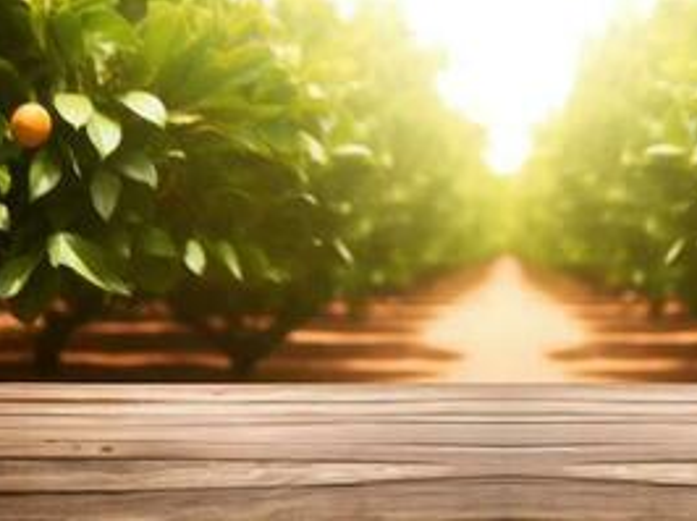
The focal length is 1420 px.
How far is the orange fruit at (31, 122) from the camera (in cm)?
423.0
